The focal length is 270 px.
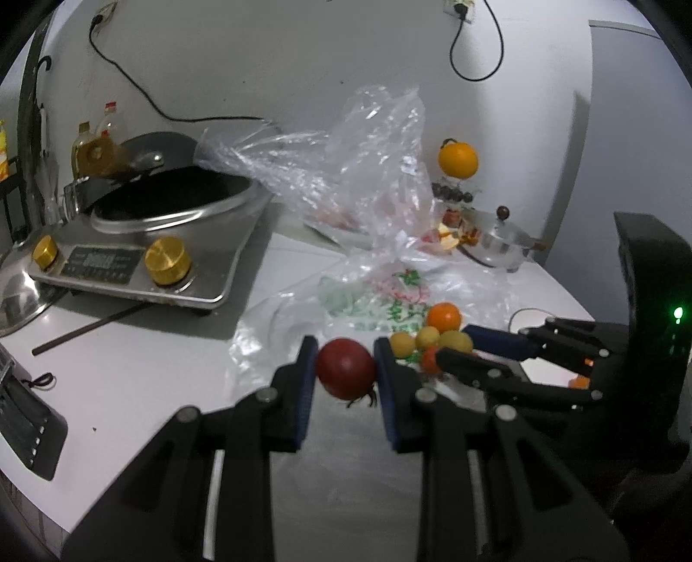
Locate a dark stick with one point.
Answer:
[90,327]

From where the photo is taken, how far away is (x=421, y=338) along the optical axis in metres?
0.25

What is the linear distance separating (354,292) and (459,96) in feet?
2.05

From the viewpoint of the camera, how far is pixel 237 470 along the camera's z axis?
0.05 metres

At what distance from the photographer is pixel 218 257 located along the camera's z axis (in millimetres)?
213

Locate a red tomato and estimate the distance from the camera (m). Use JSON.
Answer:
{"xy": [344, 368], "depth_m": 0.102}

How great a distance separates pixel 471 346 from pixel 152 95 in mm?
784

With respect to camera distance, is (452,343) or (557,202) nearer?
(452,343)

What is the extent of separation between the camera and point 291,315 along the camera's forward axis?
8.18 inches

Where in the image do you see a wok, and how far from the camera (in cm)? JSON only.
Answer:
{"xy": [177, 196], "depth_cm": 27.7}

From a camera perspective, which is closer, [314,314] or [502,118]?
[314,314]

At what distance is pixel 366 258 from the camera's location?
30.1 centimetres

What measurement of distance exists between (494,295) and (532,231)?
73.5cm

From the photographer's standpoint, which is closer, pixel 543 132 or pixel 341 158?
pixel 341 158

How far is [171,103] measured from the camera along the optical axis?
42.7cm

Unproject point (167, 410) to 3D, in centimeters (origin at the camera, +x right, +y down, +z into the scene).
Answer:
(-14.1, 10.5, 15.8)

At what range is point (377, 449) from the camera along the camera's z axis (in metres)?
0.17

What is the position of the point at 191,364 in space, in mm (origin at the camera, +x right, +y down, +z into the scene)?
(-137, 77, 202)

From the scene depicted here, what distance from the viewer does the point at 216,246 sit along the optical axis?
0.736 feet

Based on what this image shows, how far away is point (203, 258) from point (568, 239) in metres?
0.82
